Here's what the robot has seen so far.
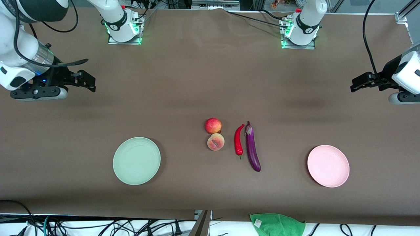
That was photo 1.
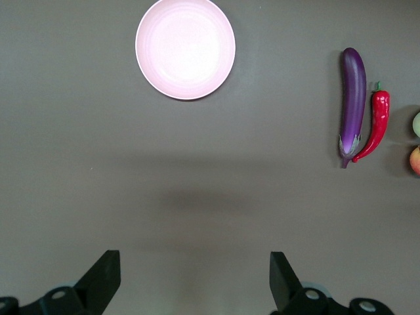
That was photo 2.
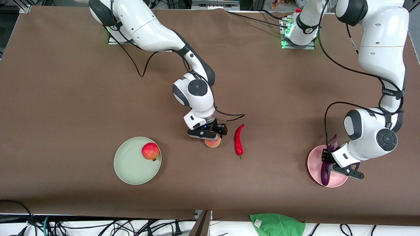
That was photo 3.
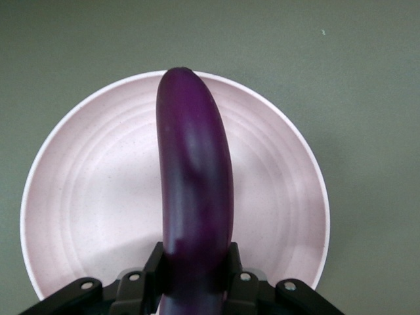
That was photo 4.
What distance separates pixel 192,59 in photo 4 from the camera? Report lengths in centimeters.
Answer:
Approx. 18.6 centimetres.
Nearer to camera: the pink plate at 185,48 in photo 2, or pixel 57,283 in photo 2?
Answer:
The pink plate at 185,48 in photo 2.
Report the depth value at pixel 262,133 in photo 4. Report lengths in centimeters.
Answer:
Approx. 17.1 centimetres.
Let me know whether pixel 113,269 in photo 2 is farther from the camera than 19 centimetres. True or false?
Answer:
False.
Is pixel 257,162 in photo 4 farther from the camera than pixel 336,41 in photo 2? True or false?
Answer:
False.
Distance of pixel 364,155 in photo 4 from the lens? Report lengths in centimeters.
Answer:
Approx. 18.9 centimetres.
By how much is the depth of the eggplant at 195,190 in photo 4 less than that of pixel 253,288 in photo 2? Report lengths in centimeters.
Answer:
51.1 centimetres.
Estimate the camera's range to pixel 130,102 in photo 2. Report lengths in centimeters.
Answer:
Approx. 54.4 centimetres.
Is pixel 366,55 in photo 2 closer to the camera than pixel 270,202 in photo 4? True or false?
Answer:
False.
